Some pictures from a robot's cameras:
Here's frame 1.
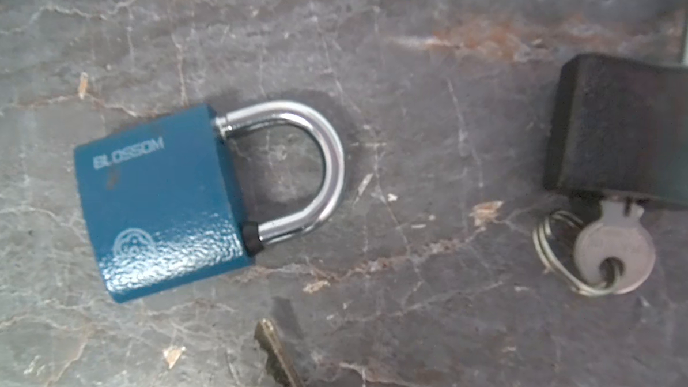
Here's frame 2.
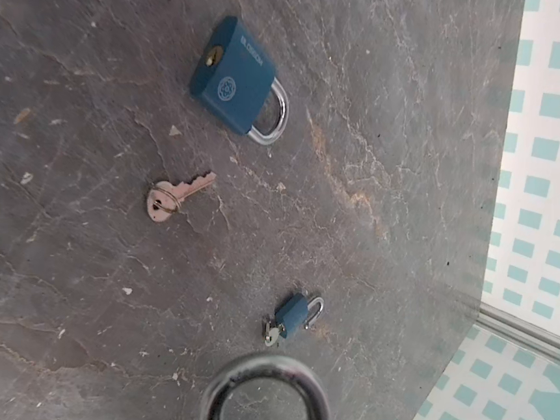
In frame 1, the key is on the right.
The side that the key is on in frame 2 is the left.
